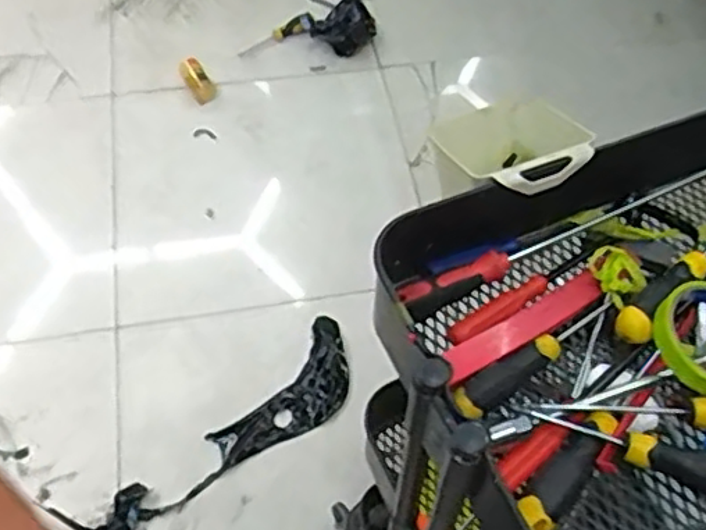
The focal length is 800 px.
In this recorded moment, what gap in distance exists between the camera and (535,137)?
2.319ft

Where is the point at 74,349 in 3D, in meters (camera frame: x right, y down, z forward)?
(-0.477, 0.145, 1.389)

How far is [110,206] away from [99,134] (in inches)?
8.05

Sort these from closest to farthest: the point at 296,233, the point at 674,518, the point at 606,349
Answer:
the point at 674,518 < the point at 606,349 < the point at 296,233

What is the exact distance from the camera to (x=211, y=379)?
1.35 m

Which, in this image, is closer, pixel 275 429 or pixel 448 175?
pixel 448 175

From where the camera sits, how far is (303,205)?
168.3 centimetres

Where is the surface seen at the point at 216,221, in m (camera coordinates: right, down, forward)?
(-0.276, -0.087, 1.626)

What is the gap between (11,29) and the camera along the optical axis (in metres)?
1.94

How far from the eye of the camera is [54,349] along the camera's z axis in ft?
4.54

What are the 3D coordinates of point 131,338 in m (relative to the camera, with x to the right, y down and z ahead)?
(-0.383, 0.127, 1.400)

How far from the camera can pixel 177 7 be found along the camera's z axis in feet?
6.86

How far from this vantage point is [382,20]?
198.9cm

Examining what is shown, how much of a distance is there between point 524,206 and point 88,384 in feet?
3.16

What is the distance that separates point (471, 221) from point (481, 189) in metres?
0.04

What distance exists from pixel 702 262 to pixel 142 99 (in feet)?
4.88

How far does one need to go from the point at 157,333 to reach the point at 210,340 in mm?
97

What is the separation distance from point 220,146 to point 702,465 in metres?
1.35

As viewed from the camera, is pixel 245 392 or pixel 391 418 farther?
pixel 245 392

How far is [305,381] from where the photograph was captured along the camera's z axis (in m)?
1.39

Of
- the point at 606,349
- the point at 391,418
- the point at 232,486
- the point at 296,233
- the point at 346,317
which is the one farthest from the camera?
the point at 296,233

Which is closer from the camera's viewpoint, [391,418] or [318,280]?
[391,418]

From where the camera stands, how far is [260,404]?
134.1 cm
